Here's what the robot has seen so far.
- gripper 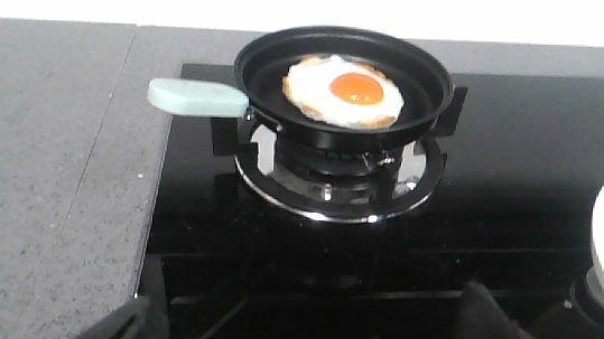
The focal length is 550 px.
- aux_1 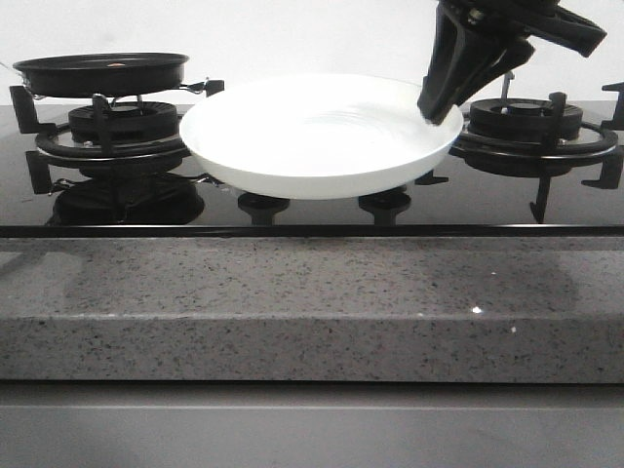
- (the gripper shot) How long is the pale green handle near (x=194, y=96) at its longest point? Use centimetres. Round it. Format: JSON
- {"result_cm": 6}
